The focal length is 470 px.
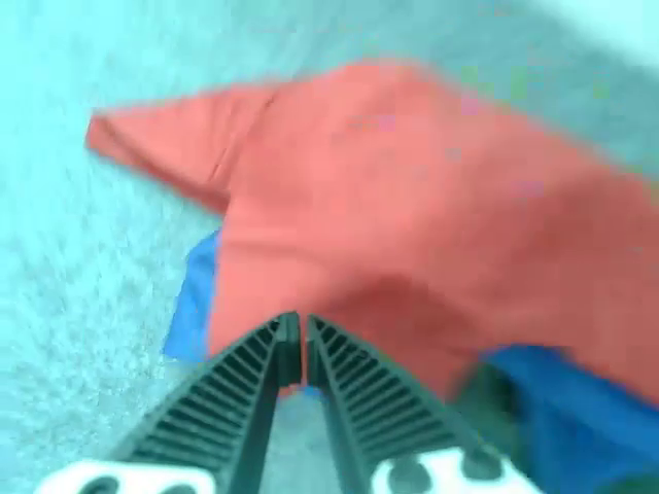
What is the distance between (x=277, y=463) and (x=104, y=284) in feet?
0.419

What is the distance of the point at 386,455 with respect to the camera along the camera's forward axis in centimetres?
8.2

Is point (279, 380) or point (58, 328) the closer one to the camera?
point (279, 380)

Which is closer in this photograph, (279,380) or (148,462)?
(148,462)

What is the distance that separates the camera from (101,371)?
0.774 ft

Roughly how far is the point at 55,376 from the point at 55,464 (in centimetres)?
4.2

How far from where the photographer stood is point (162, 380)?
0.238 m

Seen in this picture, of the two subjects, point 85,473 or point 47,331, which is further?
point 47,331

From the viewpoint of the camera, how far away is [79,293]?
0.782ft

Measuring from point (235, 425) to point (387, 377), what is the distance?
33 millimetres

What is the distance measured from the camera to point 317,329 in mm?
126

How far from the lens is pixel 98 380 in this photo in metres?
0.235

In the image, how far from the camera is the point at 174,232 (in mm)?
247

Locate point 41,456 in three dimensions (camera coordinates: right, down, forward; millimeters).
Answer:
(-136, 103, 228)

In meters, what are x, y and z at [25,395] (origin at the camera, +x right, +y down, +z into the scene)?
(-0.146, 0.074, 0.231)

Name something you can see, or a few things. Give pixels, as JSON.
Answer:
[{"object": "red shirt", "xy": [412, 206]}]

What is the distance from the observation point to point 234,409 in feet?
0.309
